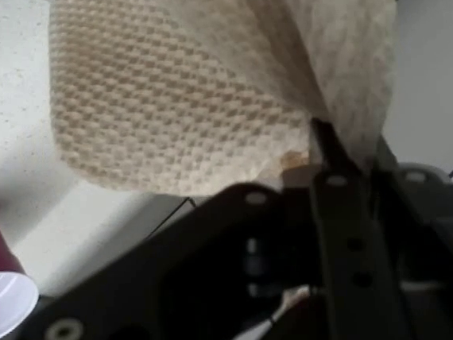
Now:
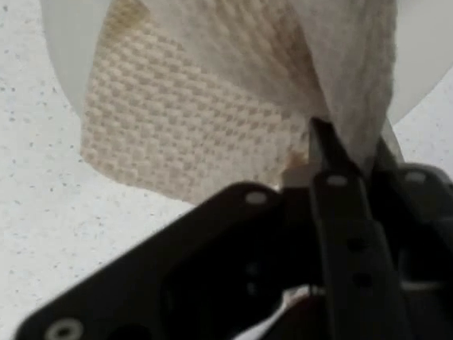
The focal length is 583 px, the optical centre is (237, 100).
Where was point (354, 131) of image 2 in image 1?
on the gripper
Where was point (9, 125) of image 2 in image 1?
out of view
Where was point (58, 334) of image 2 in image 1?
on the gripper
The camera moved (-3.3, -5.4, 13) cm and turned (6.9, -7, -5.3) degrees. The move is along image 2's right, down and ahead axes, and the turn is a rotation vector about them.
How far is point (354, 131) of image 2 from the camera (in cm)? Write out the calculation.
Match in image 1: it moves with the camera, so can't triangulate
Estimated depth ≈ 13.9 cm
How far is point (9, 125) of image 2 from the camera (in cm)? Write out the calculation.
Match in image 1: out of view, so can't triangulate
Estimated depth ≈ 30.6 cm
